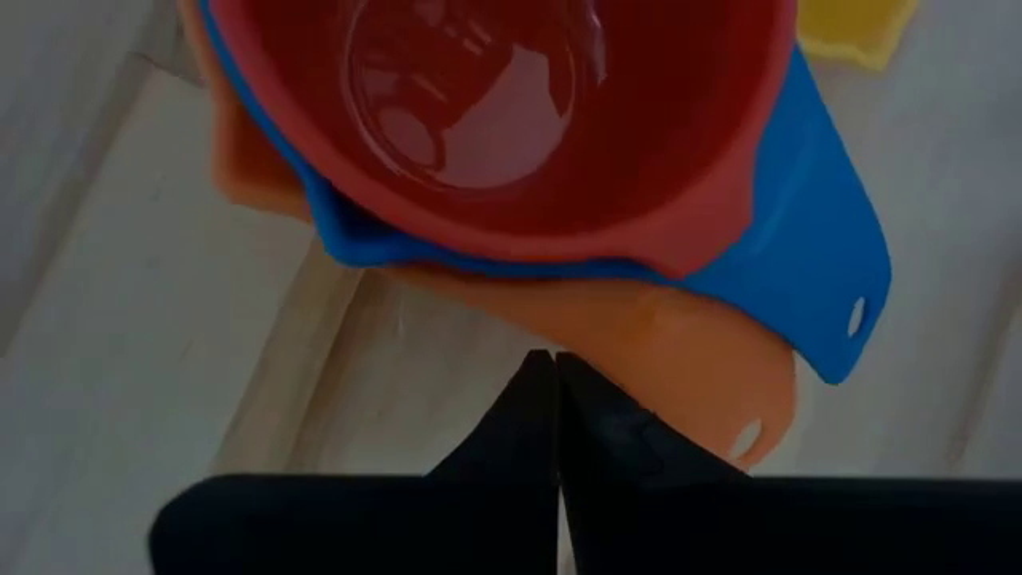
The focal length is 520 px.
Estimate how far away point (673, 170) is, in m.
0.073
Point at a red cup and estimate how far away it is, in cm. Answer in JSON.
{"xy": [534, 126], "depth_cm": 10.2}
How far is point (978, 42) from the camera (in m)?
0.174
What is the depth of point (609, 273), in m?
0.076
